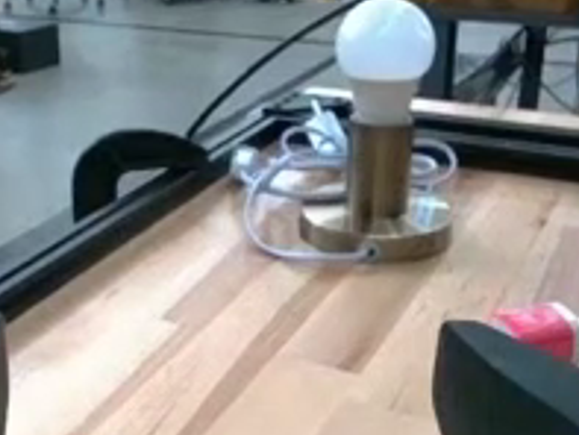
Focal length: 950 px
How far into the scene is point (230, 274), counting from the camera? about 576 mm
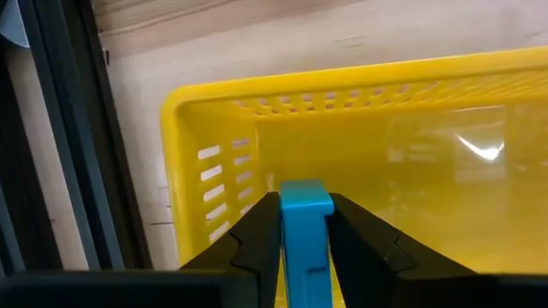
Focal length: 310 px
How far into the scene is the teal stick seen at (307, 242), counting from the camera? about 93 mm
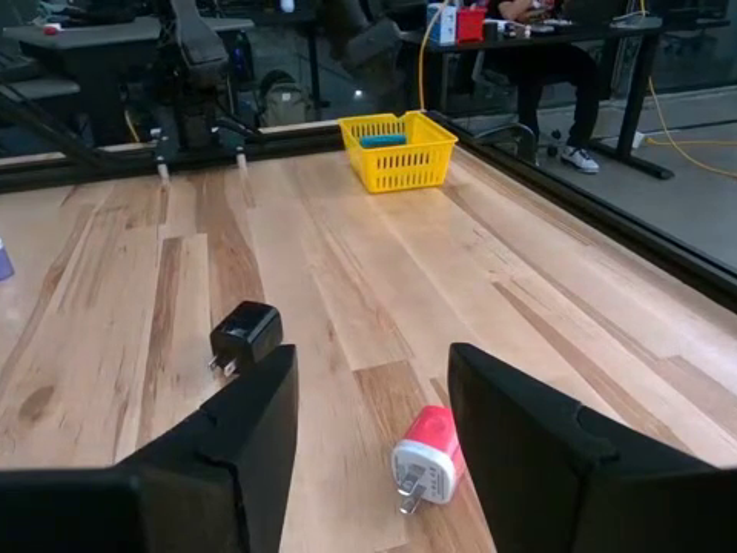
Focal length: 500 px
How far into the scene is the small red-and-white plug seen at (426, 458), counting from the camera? about 223 mm
